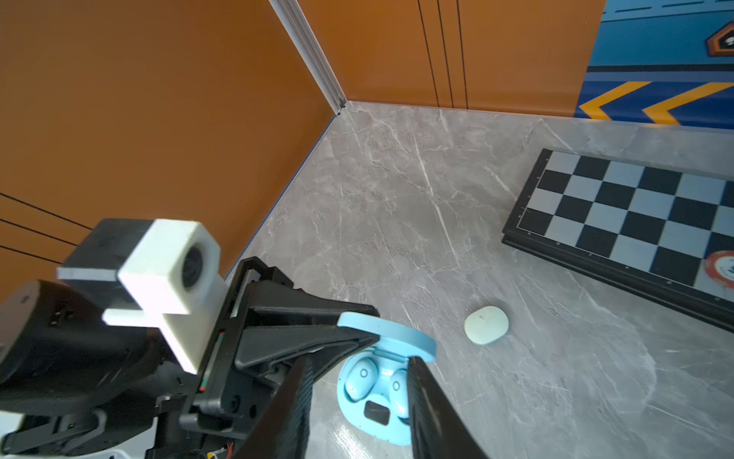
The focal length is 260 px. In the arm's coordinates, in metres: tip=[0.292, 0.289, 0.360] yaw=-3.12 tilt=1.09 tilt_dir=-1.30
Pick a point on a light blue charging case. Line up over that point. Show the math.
Light blue charging case: pixel (401, 343)
Where the gripper would land: (404, 378)
Gap right in the picture: about 0.006 m
Gap up in the picture: about 0.014 m
Picture right, in the arm's axes = (cos(yaw), sin(yaw)) = (cos(-3.12), sin(-3.12)) = (-1.000, -0.022)
Picture up, in the arm's axes = (-sin(yaw), cos(yaw)) = (0.022, -1.000)
Move = gap right * picture right + gap up * picture up = 0.006 * (-1.000, -0.022) + 0.014 * (0.022, -1.000) = (-0.006, -0.014) m
Goal = tip + move = (0.292, 0.289) + (-0.006, -0.014) = (0.286, 0.275) m
Length of the move = sqrt((-0.006)^2 + (-0.014)^2) = 0.015 m
Lined up before the move (within 0.02 m)? 0.015 < 0.02, so yes
